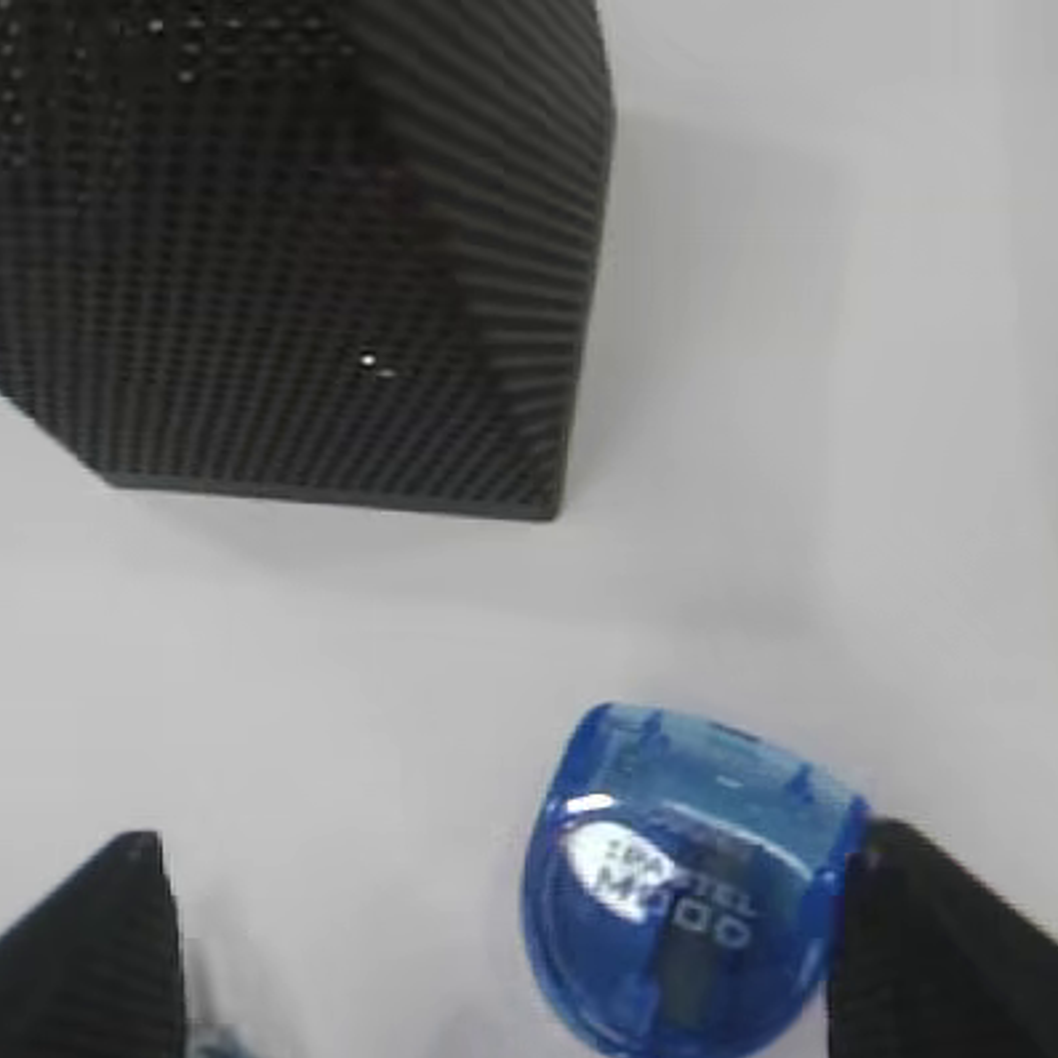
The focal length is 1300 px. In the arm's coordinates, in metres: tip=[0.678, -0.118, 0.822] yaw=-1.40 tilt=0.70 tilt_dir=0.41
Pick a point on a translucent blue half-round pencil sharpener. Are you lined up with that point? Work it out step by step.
Translucent blue half-round pencil sharpener: pixel (686, 888)
Going straight down, the gripper lands at: (548, 877)
Error right in the picture ~ 0.016 m
Error up in the picture ~ -0.002 m
Picture right, in the arm's axes = (cos(yaw), sin(yaw)) = (cos(-1.40), sin(-1.40)) = (0.170, -0.985)
Picture up, in the arm's axes = (-sin(yaw), cos(yaw)) = (0.985, 0.170)
Move = error right * picture right + error up * picture up = 0.016 * (0.170, -0.985) + (-0.002) * (0.985, 0.170) = (0.001, -0.016) m
Target = tip + move = (0.678, -0.118) + (0.001, -0.016) = (0.679, -0.134) m
Length of the move = sqrt(0.001**2 + (-0.016)**2) = 0.016 m
Lined up (within 0.02 m)? 0.016 < 0.02, so yes
